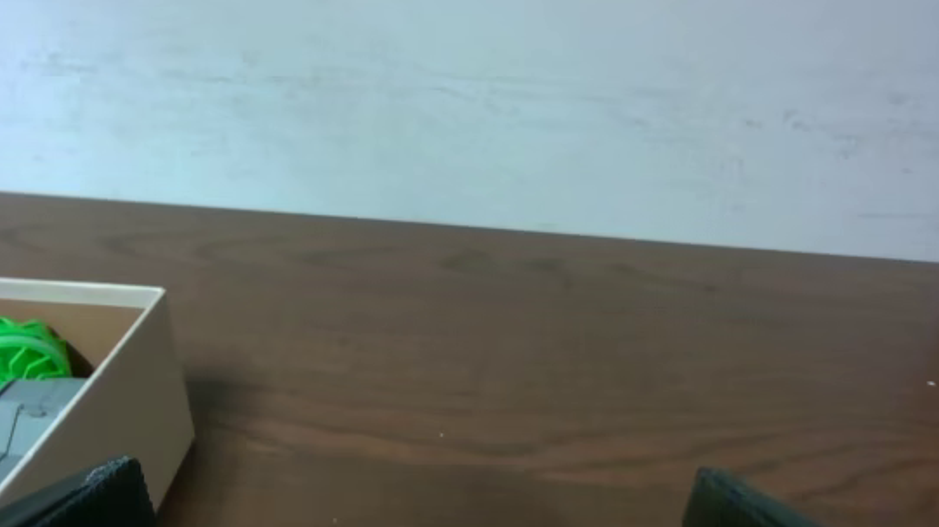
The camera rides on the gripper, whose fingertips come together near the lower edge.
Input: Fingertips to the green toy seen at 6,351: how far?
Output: 9.9 in.
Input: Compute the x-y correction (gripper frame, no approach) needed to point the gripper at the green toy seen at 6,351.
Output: Left: 7.5 in / down: 2.3 in.
